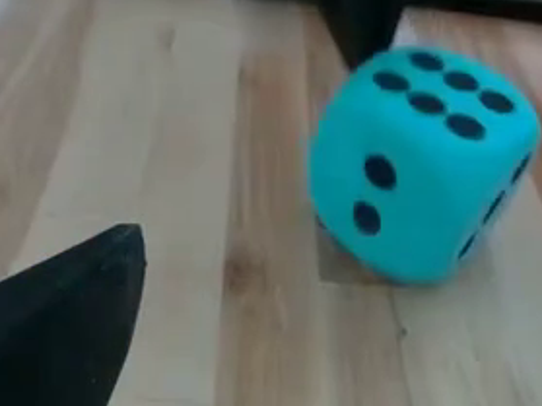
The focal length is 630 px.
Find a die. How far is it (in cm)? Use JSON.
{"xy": [428, 131], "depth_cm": 24.7}
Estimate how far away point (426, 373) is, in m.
0.261
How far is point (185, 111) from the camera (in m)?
0.365
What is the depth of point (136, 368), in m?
0.241
